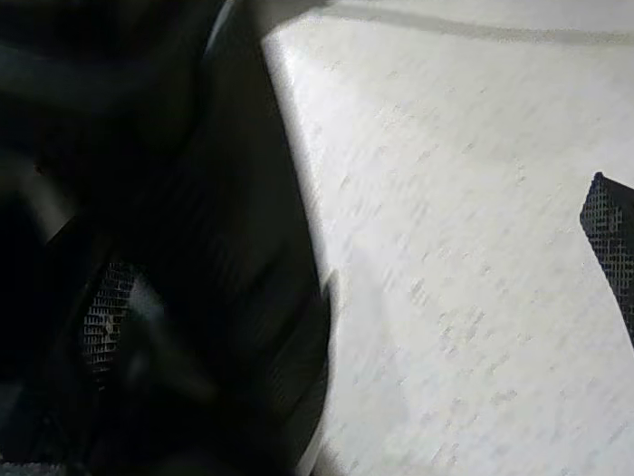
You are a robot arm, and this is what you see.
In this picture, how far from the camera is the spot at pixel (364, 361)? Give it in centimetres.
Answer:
22 centimetres
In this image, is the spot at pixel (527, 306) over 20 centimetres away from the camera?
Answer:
yes
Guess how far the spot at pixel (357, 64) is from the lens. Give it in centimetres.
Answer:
34 centimetres
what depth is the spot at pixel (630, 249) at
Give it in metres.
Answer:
0.10 metres
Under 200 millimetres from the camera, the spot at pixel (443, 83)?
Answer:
no
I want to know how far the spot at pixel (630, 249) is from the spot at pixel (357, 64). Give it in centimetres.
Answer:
27 centimetres
